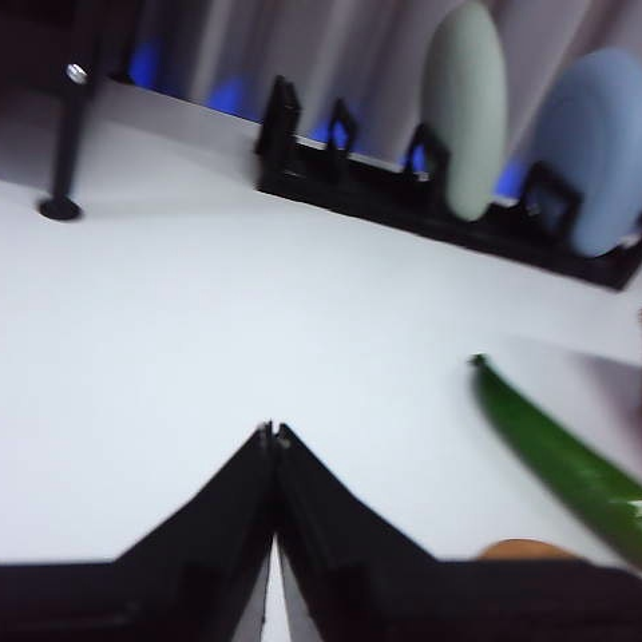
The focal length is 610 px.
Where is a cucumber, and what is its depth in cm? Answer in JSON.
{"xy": [571, 462], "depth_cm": 32.2}
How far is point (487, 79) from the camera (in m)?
0.490
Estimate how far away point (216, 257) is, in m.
0.422
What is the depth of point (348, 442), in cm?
30.8
